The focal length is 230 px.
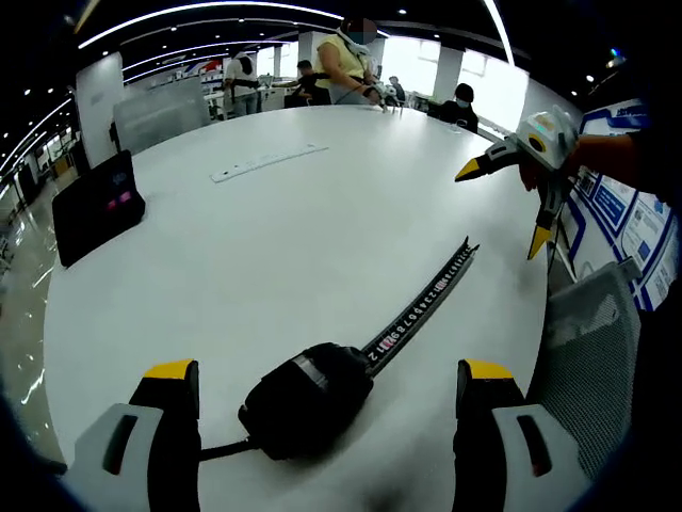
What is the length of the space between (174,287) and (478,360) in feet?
1.173

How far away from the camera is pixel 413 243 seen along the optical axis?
1.011 ft

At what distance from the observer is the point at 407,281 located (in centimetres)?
26.1

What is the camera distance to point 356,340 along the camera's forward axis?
207mm

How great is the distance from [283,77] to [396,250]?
682.0 cm

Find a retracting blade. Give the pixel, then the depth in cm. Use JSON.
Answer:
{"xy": [420, 304], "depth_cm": 22.4}

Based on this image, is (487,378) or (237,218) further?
(237,218)

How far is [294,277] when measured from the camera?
250 mm

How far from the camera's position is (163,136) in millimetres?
686

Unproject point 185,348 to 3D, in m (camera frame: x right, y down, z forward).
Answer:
(-0.146, 0.087, 0.174)

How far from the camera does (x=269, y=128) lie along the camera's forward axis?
681 millimetres

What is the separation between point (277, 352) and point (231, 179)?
35.7 cm

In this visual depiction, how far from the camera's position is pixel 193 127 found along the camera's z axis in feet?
2.569

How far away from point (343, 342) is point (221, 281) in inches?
6.00

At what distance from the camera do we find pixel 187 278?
230 millimetres

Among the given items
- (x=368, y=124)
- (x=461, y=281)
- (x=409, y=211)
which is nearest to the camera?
(x=461, y=281)

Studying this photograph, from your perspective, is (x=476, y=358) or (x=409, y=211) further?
(x=409, y=211)

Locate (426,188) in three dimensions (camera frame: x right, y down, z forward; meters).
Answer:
(0.197, -0.154, 0.440)
